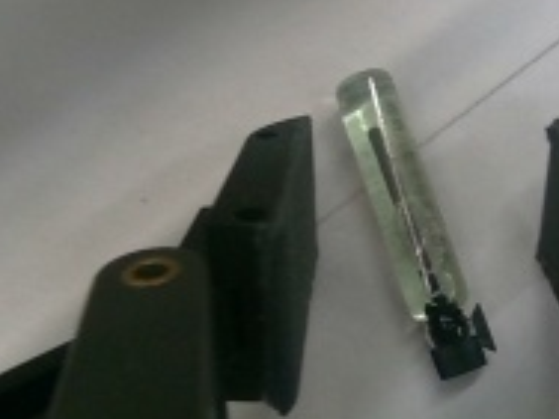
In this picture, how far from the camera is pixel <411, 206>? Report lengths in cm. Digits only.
10.5
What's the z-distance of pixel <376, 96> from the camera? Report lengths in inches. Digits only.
4.4
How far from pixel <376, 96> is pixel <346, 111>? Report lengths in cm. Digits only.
0.6
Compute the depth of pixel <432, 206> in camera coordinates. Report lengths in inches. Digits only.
4.1
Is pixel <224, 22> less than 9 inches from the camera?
Yes.
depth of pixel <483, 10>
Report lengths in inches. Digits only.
4.5
